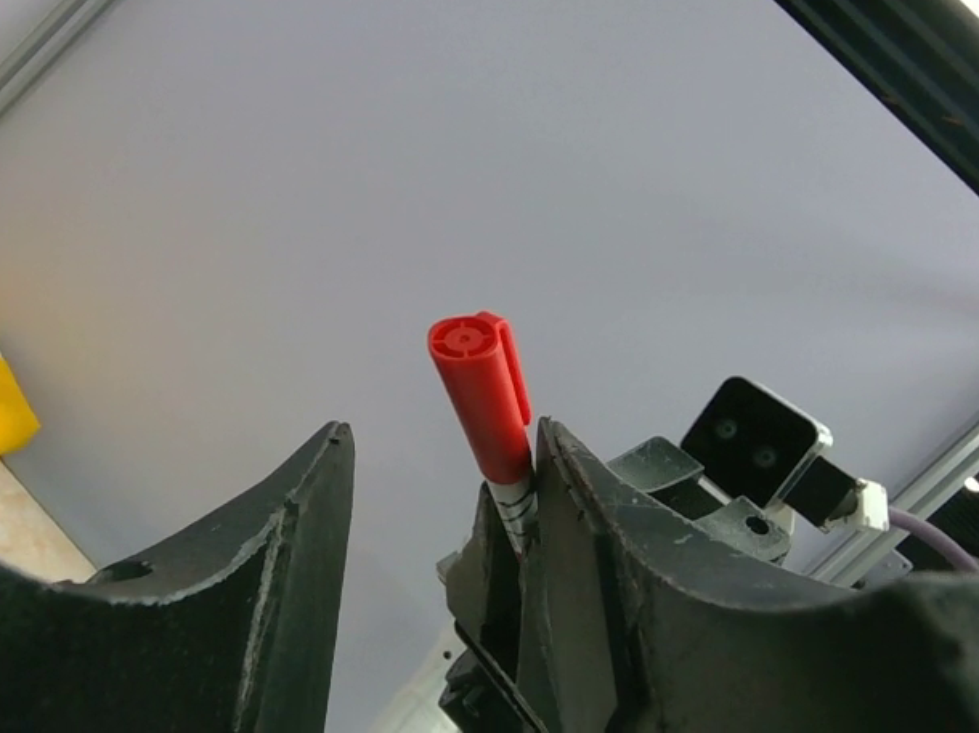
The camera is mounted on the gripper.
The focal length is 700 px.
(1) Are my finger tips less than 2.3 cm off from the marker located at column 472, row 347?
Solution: No
